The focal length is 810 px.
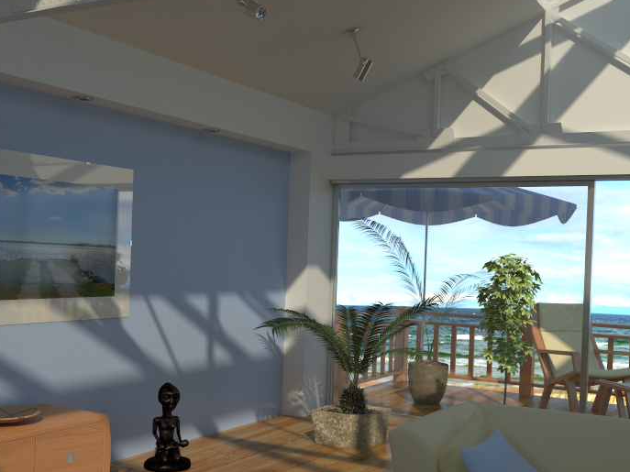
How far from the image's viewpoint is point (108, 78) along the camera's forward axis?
4.76 metres

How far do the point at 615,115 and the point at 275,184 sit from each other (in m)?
2.66

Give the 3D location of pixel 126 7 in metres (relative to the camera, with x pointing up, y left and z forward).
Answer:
(1.24, 1.03, 4.50)

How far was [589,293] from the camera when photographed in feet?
19.5

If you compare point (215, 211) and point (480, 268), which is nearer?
point (215, 211)

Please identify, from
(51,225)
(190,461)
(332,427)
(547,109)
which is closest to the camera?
(51,225)

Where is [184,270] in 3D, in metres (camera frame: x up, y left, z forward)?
(-0.24, 0.91, 5.68)

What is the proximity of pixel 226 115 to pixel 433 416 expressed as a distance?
2.97 m

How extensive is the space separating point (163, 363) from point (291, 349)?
4.97ft

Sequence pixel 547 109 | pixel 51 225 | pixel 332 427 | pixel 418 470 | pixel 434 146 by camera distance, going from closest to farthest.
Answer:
pixel 418 470 < pixel 51 225 < pixel 332 427 < pixel 547 109 < pixel 434 146

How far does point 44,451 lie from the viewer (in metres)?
3.95

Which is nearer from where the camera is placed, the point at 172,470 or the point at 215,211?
the point at 172,470

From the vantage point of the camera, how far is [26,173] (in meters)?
4.50

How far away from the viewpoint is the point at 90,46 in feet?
15.2

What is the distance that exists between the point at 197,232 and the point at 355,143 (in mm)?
1803

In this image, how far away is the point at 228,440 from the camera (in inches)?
227

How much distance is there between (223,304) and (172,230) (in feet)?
2.62

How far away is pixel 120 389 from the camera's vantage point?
5149mm

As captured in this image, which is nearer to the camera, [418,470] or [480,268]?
[418,470]

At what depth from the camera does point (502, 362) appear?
5.58 metres

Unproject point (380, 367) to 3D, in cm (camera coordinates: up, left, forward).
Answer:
(-111, -55, 681)

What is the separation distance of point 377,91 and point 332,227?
1.22m

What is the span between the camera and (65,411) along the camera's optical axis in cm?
437
